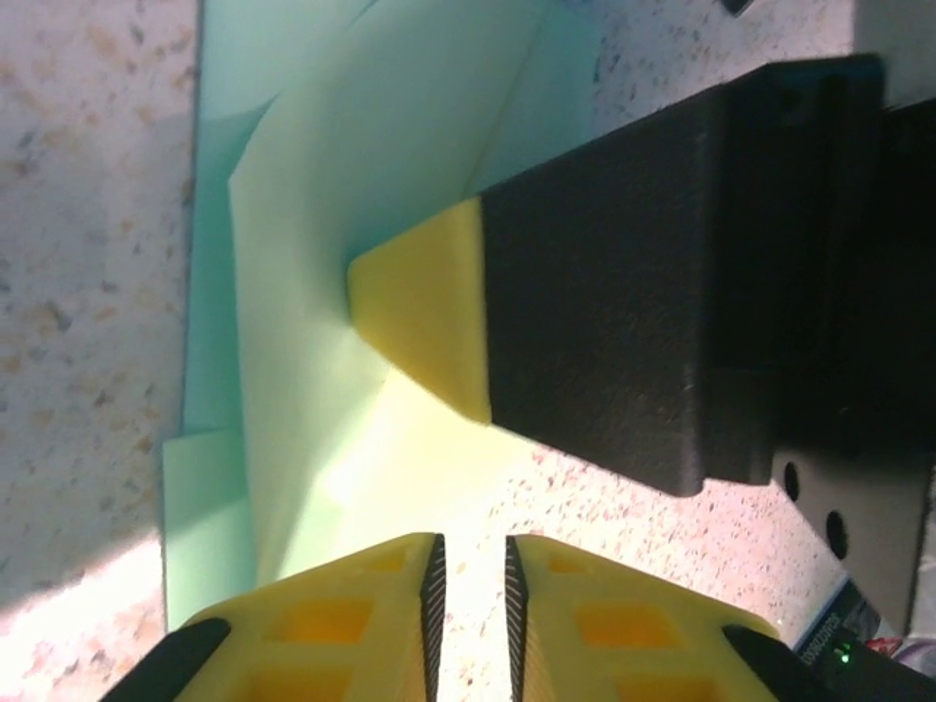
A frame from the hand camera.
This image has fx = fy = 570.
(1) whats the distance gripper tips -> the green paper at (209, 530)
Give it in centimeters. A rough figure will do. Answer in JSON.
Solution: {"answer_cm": 5}
